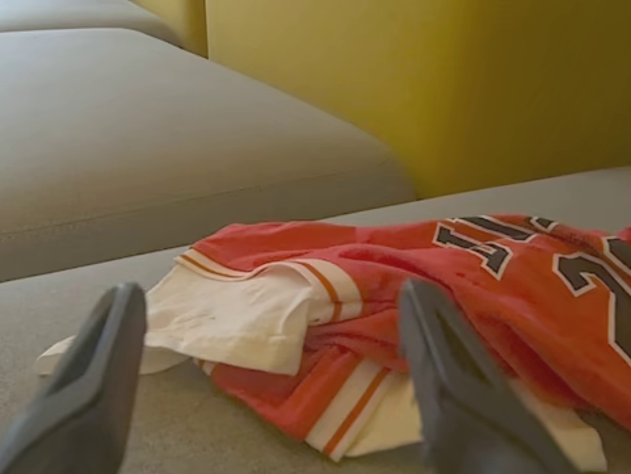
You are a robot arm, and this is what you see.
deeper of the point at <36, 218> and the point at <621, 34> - the point at <621, 34>
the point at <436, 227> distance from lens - 0.39 m
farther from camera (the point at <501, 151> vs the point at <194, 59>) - the point at <194, 59>
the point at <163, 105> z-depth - 0.84 m
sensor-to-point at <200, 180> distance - 0.66 m
